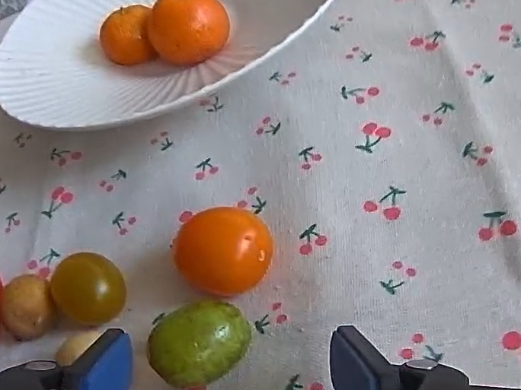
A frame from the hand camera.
**Making a two-panel strip of the green fruit at x=199, y=341 and the yellow-green tomato at x=89, y=288 arranged as they are in the photo, which panel goes on the right, the green fruit at x=199, y=341 or the yellow-green tomato at x=89, y=288?**
The green fruit

**Rejecting the object shown lower in the frame, which of the green fruit at x=199, y=341 or the orange tomato at x=222, y=250 would be chosen?**
The orange tomato

**Tapping the yellow-green tomato at x=89, y=288 on its left side as the camera sees it: will that move the yellow-green tomato at x=89, y=288 away from the green fruit at x=199, y=341?**
No

**If you swept your eyes down from the top edge of the picture, which of the green fruit at x=199, y=341 or the orange tomato at x=222, y=250 would you come to first?**
The orange tomato

